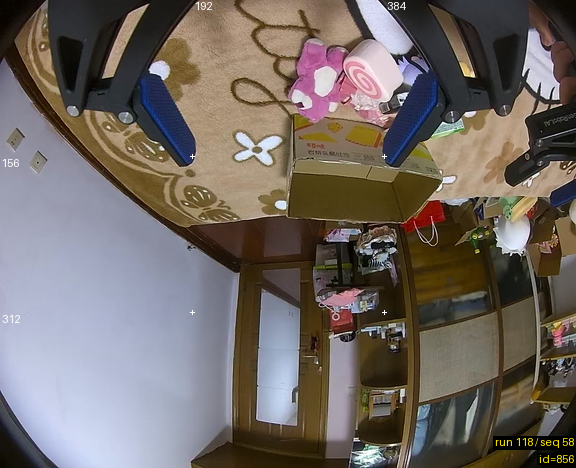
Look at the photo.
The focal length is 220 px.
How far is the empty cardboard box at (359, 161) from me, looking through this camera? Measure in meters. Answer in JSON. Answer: {"answer_m": 0.274}
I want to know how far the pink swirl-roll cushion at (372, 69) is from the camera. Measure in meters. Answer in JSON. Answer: {"answer_m": 0.196}
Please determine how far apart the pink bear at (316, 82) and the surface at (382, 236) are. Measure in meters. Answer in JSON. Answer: {"answer_m": 1.183}
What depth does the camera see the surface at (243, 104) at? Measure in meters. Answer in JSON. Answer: {"answer_m": 0.298}
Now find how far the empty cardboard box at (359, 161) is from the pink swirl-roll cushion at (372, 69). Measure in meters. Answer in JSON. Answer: {"answer_m": 0.124}
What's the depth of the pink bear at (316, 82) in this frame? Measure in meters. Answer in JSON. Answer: {"answer_m": 0.236}
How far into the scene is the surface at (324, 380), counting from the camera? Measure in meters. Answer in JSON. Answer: {"answer_m": 1.577}
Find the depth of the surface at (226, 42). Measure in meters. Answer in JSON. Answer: {"answer_m": 0.207}
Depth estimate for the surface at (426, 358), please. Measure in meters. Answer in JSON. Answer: {"answer_m": 0.975}
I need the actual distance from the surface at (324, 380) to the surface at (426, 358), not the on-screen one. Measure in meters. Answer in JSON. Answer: {"answer_m": 0.951}
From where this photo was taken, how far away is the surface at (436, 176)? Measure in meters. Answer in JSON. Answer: {"answer_m": 0.282}
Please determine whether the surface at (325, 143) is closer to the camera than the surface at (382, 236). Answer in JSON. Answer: {"answer": true}
